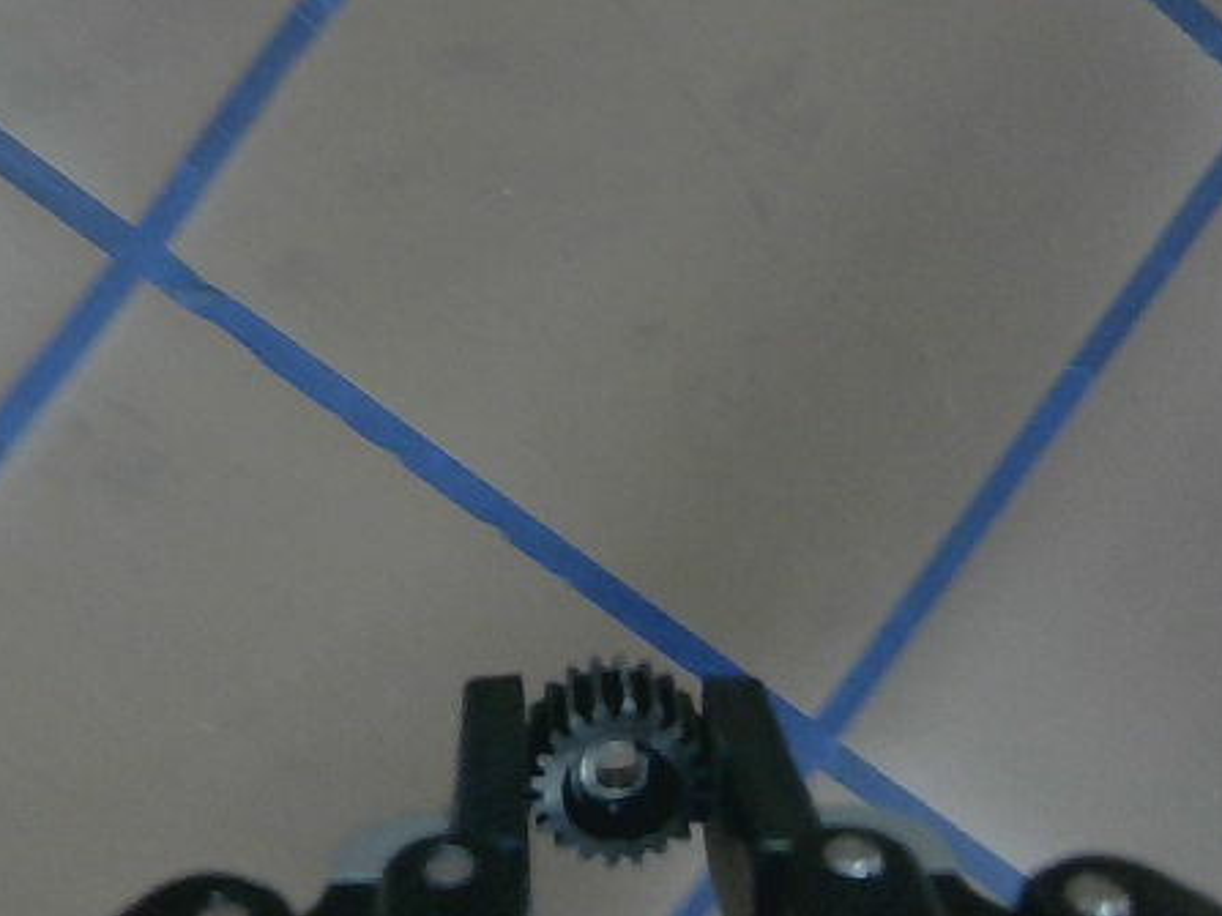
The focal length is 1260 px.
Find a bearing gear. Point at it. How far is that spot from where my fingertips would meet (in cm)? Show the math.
Where the fingertips would meet: at (615, 770), depth ≈ 16.0 cm
Bearing gear: at (613, 728), depth ≈ 14.9 cm
Ahead = object depth − fingertip depth = 14.9 − 16.0 = -1.1 cm
Right of the fingertips ≈ -0.1 cm
Down from the fingertips ≈ -0.9 cm
Straight-line distance = √(ahead² + right² + down²) = √((-1.1)² + (-0.1)² + (-0.9)²) = 1.4 cm
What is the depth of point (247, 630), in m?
0.350
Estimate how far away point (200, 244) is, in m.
0.341
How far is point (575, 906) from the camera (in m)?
0.367
